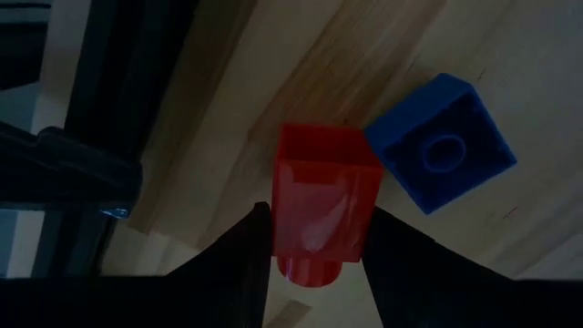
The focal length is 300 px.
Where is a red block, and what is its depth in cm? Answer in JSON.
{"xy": [329, 168], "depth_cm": 8.4}
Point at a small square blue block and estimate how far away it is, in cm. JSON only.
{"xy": [435, 140], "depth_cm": 8.5}
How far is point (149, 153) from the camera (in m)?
0.115
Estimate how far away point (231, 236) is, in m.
0.076
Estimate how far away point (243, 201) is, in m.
0.125
